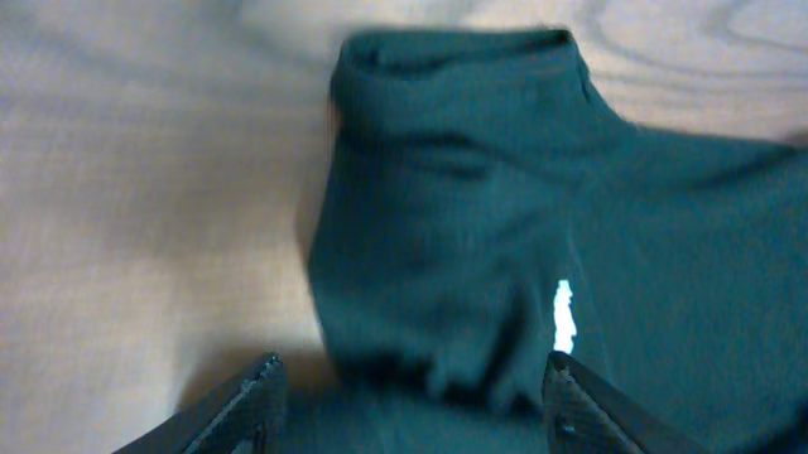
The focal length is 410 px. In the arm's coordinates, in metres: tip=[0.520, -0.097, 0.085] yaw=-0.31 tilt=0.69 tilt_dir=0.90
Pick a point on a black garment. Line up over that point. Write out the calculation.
Black garment: pixel (506, 193)
Where the gripper would land: (346, 339)
Gap right in the image ≈ 0.080 m
Gap up in the image ≈ 0.072 m
Image right, in the arm's axes = (cos(yaw), sin(yaw)) = (cos(-0.31), sin(-0.31)) = (0.952, -0.305)
Image up, in the arm's axes = (-sin(yaw), cos(yaw)) = (0.305, 0.952)
Move = gap right * image right + gap up * image up = 0.080 * (0.952, -0.305) + 0.072 * (0.305, 0.952) = (0.098, 0.044) m
Goal = tip + move = (0.520, -0.097) + (0.098, 0.044) = (0.618, -0.053) m
Length of the move = sqrt(0.098^2 + 0.044^2) = 0.107 m
Lined up before the move (within 0.02 m)? 0.107 >= 0.02, so no
